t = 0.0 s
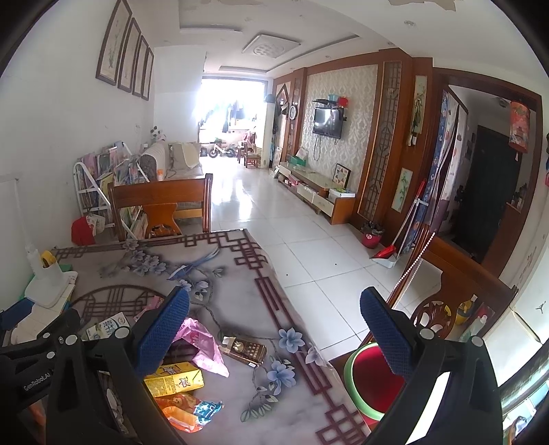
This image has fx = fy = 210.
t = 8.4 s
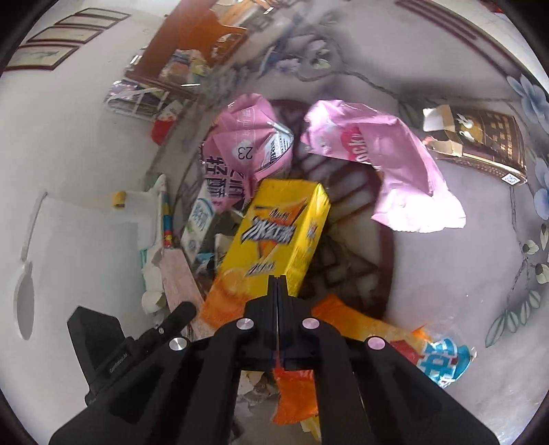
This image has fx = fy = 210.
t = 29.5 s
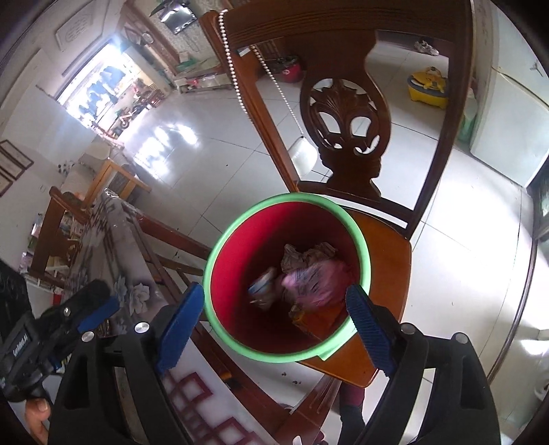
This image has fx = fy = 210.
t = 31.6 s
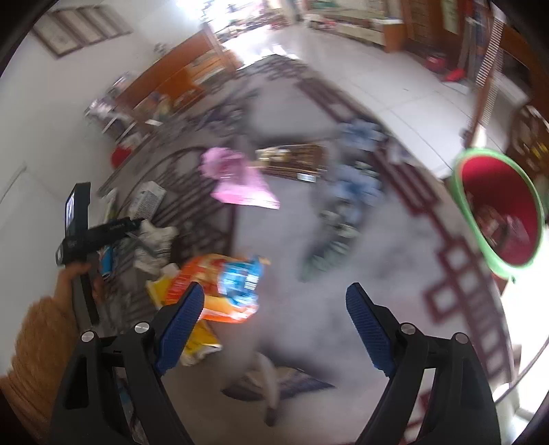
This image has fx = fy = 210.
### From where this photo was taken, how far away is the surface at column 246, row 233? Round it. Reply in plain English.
Roughly 27 cm from the viewpoint.

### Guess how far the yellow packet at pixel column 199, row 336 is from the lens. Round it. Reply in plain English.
I'd estimate 21 cm.

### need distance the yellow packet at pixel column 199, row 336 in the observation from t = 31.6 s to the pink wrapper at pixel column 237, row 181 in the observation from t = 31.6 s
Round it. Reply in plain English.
It comes to 19 cm.

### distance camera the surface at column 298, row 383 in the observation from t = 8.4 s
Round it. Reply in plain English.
Maybe 11 cm.

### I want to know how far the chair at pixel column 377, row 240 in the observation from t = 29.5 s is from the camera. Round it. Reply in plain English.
Looks like 49 cm.

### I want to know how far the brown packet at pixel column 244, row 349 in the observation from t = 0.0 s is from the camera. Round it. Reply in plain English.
Roughly 36 cm from the viewpoint.

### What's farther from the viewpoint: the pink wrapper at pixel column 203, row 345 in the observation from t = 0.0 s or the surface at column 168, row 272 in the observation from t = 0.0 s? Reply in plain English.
The farther one is the surface at column 168, row 272 in the observation from t = 0.0 s.

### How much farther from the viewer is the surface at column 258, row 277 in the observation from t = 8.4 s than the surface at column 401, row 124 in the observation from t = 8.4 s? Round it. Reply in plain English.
It's 4 cm farther away.

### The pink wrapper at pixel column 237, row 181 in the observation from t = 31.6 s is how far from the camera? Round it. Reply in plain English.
About 25 cm.

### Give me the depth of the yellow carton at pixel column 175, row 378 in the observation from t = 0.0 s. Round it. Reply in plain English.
Looks like 24 cm.

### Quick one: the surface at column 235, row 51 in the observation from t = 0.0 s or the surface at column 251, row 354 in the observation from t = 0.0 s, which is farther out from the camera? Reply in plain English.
Looks like the surface at column 235, row 51 in the observation from t = 0.0 s.

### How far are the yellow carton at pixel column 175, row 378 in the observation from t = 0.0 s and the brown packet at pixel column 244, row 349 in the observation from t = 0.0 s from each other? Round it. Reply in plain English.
Roughly 15 cm in a straight line.

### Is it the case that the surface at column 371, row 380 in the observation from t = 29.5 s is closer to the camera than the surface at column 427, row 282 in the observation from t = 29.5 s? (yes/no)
Yes.

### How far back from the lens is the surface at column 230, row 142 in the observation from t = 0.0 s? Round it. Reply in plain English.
The surface at column 230, row 142 in the observation from t = 0.0 s sits about 517 cm away.

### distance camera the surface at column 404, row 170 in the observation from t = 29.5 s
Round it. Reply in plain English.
The surface at column 404, row 170 in the observation from t = 29.5 s sits about 95 cm away.

